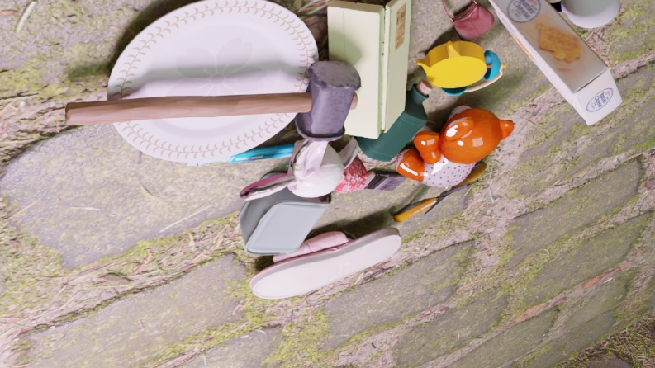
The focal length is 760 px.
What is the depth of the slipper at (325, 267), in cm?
129.6
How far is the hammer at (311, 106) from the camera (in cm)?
85.8
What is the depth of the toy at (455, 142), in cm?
120.6
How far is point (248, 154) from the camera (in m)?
1.013
